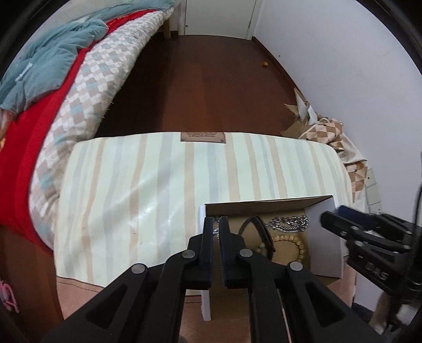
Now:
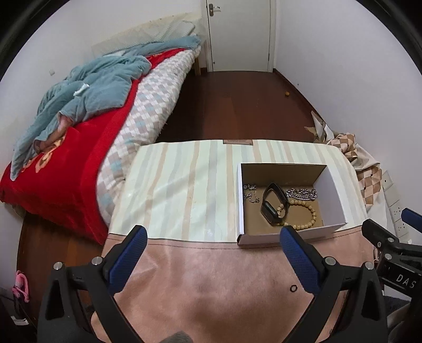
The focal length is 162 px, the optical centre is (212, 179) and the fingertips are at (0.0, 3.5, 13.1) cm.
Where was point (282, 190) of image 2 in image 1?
[264, 226]
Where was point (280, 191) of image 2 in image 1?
[263, 228]
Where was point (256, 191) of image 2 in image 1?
[230, 223]
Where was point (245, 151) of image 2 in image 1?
[214, 153]
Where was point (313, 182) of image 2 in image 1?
[305, 207]
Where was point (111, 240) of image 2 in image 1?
[61, 284]
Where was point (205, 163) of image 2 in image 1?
[153, 176]
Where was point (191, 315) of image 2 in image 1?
out of view
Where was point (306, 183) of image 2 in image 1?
[296, 208]
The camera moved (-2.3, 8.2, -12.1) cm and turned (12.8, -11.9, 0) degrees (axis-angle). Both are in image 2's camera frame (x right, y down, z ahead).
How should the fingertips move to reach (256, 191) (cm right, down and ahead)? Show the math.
Same point in image 1: (230, 223)
Lens distortion: small
With the camera's turn undone = (230, 223) rotated by (-12.8, 11.9, 0) degrees = (269, 269)
Shift in y = 269 − 191 = 78 px
Pixels from centre = 269 − 179 = 90 px
Depth = (focal length × move down − pixels from centre × move ahead) ÷ shift = (162 × 8.2 − 90 × (-12.1)) ÷ 78 = (1328.4 − (-1089)) ÷ 78 = 2417.4 ÷ 78 = 31.0 cm
Right of the camera ≈ 8.8 cm
Down from the camera ≈ 2.5 cm
Offset = (right, down, depth) − fingertips = (8.8, 2.5, 31.0) − (0.0, 3.5, 13.1) = (8.8, -1.0, 17.9) cm
Would closing now pinch that exact spot? no
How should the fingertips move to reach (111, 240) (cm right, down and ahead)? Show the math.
Same point in image 1: (61, 284)
Lens distortion: too large to triangulate
Depth ≈ 25.8 cm
Right of the camera ≈ -19.9 cm
Down from the camera ≈ 12.2 cm
Offset = (right, down, depth) − fingertips = (-19.9, 12.2, 25.8) − (0.0, 3.5, 13.1) = (-19.9, 8.7, 12.7) cm
Would closing now pinch that exact spot? no
